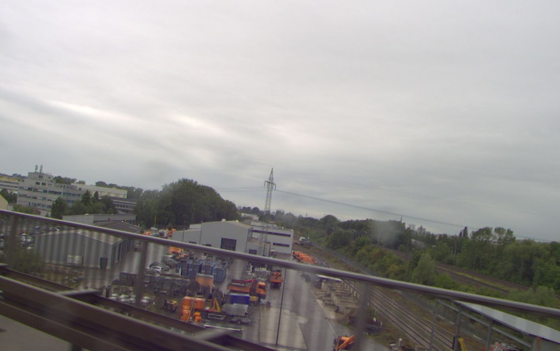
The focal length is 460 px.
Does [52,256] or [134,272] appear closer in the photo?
[134,272]

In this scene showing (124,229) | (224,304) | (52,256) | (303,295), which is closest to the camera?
(303,295)

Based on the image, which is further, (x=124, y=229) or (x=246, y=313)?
(x=246, y=313)

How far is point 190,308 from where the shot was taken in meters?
59.5

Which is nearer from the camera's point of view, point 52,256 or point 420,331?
point 52,256

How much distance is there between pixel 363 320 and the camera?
229 ft

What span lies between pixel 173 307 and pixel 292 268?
63143 mm

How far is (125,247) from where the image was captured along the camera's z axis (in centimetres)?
452

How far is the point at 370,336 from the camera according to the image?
6511 cm

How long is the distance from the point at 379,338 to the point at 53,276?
6506cm

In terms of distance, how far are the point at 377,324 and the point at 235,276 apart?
230ft

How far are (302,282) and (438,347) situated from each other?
6911 cm

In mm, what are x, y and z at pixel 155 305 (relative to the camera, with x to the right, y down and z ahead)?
(-17882, 17950, 63522)

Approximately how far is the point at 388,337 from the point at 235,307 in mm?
22380

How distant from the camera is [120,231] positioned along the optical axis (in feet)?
15.1

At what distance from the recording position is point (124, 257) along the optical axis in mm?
4547

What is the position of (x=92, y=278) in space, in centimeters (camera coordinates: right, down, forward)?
(-204, 107, 476)

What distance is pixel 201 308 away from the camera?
6229 centimetres

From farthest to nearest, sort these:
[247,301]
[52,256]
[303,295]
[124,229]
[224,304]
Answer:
1. [247,301]
2. [224,304]
3. [52,256]
4. [124,229]
5. [303,295]

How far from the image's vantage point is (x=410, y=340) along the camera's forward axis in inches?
2612

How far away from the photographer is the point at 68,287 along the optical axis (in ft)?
226

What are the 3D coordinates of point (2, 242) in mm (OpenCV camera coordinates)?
(-3589, 829, 5676)

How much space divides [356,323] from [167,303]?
29179mm
